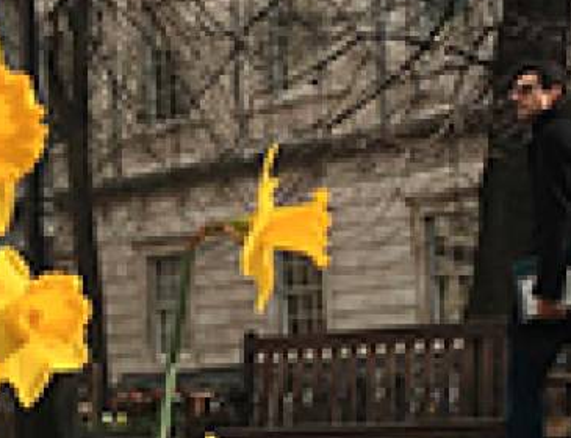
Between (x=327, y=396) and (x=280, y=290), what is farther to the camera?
(x=280, y=290)

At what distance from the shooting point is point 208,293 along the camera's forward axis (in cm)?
2919

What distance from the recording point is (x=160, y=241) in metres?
29.9

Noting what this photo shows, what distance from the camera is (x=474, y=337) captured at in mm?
9546

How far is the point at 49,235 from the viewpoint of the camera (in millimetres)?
6801

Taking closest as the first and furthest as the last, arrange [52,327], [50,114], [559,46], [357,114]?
[52,327] < [559,46] < [50,114] < [357,114]

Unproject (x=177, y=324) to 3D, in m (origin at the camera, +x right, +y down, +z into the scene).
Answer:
(-0.13, 0.12, 1.83)

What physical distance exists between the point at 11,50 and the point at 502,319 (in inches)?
463

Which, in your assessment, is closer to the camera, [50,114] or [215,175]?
[50,114]

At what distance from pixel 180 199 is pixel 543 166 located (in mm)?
22474

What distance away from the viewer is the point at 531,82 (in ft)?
22.4

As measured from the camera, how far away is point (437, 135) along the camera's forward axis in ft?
32.8

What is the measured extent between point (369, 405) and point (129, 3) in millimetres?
6823

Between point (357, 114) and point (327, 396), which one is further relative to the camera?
point (357, 114)

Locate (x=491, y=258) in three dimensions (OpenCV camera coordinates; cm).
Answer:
(165, 32, 1253)

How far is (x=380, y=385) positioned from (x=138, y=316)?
20.5 metres

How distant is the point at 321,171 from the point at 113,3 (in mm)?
11777

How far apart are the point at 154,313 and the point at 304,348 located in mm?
19946

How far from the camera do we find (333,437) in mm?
9479

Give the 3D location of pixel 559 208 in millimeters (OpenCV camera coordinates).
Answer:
(1203, -47, 6903)

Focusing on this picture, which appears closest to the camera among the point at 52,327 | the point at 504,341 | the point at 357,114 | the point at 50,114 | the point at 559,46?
the point at 52,327

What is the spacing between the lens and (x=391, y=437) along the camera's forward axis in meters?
9.30

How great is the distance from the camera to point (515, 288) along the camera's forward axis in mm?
7126
